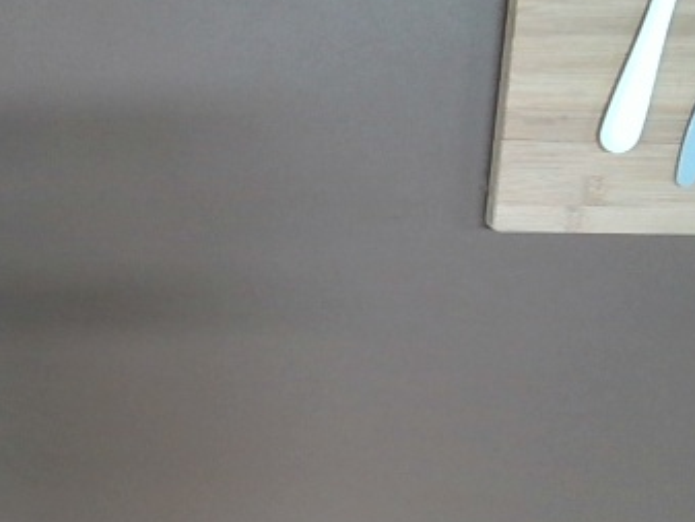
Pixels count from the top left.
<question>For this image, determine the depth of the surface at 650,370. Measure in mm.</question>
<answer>553 mm</answer>
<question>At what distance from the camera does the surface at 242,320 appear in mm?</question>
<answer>510 mm</answer>
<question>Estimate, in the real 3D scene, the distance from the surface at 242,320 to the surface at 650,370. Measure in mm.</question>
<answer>271 mm</answer>
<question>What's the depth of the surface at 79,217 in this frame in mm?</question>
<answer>480 mm</answer>
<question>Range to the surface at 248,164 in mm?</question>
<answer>485 mm</answer>
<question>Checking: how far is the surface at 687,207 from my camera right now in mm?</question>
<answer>513 mm</answer>
